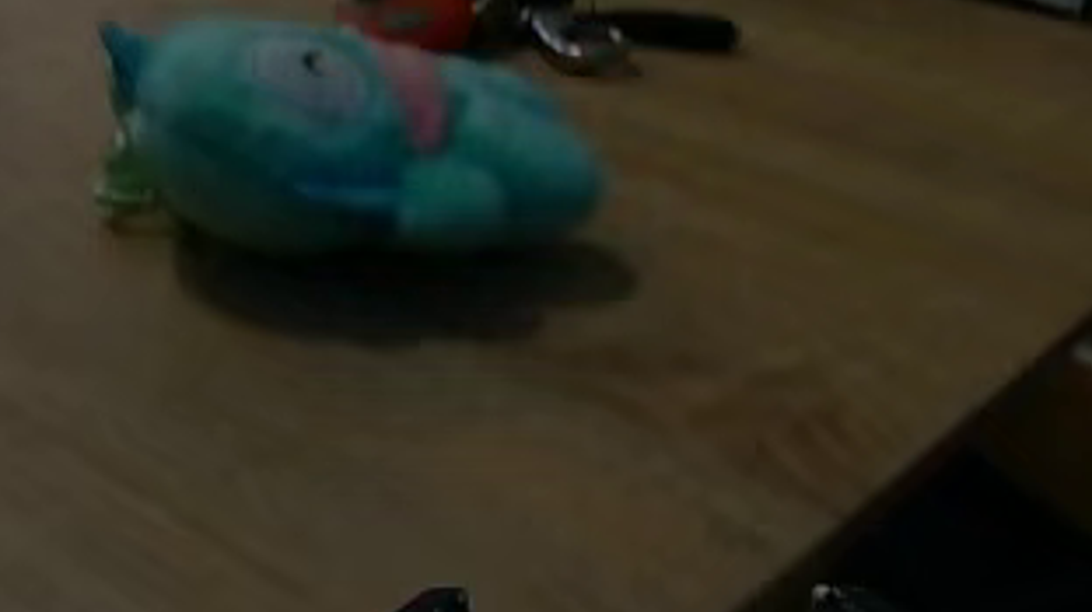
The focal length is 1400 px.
In real life, the teal plush toy is about 3.9in long.
The depth of the teal plush toy is 10.9in.
